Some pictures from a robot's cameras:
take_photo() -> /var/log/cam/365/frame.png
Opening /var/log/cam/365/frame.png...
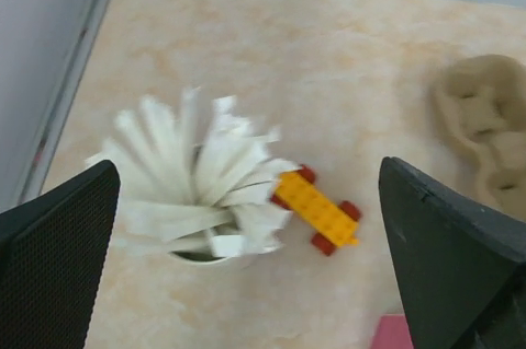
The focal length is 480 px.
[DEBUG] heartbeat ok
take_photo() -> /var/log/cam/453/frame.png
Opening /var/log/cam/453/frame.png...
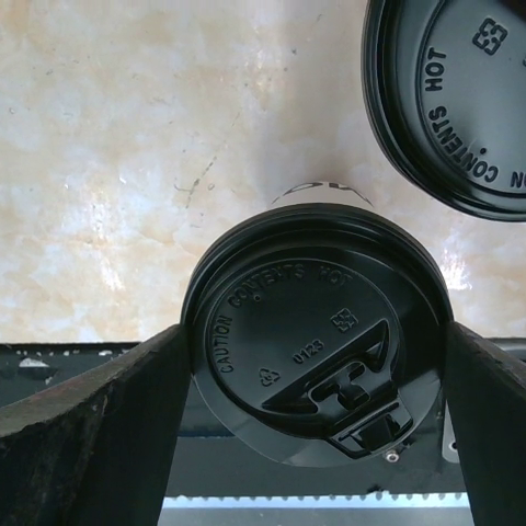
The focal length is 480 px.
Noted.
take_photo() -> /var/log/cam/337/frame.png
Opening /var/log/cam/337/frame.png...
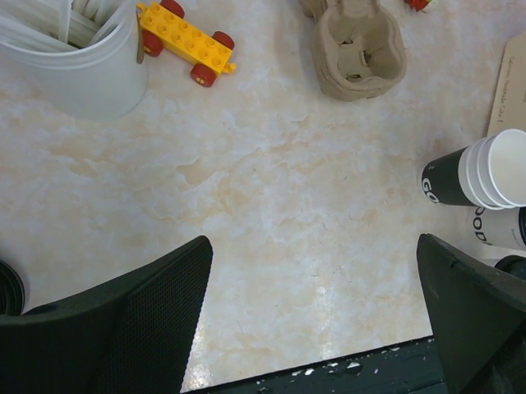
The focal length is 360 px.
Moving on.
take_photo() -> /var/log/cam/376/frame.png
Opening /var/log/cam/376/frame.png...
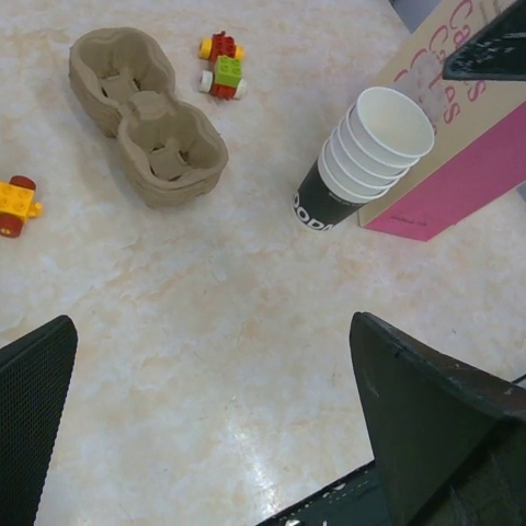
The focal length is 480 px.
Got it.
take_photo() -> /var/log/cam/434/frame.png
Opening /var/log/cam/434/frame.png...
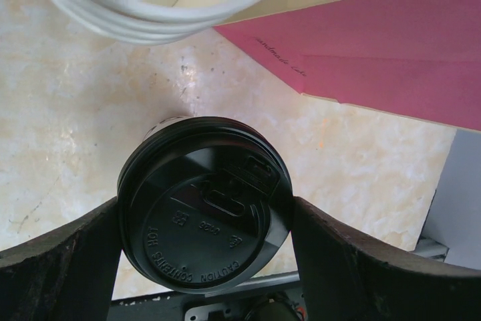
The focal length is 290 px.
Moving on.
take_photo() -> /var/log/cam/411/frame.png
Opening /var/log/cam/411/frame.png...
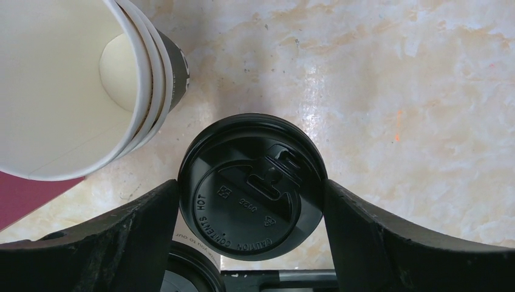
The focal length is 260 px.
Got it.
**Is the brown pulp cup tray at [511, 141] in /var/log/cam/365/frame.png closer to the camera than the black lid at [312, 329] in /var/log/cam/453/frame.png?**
no

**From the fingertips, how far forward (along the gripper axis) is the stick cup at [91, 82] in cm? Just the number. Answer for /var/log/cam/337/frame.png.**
17.5

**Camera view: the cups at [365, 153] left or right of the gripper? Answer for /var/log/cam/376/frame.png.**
right

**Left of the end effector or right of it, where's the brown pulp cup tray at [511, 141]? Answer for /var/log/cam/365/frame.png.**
right

